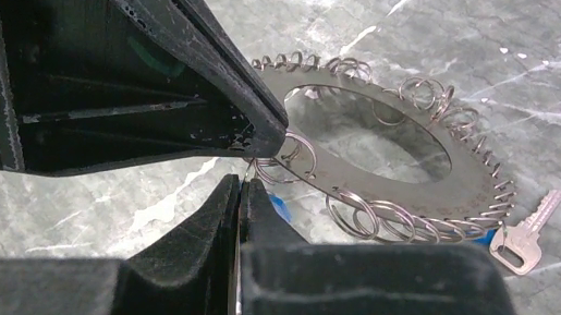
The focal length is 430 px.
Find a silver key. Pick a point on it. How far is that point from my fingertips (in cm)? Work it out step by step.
Where the fingertips would meet: at (250, 181), depth: about 14.9 cm
Silver key: at (522, 242), depth: about 22.9 cm
Ahead = object depth - fingertip depth = 22.9 - 14.9 = 8.0 cm
Right of the fingertips: about 14.5 cm
Down from the fingertips: about 4.2 cm
Distance = sqrt(ahead^2 + right^2 + down^2) = sqrt(8.0^2 + 14.5^2 + 4.2^2) = 17.1 cm
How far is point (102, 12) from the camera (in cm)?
9.9
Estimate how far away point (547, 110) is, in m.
0.248
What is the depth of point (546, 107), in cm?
24.9
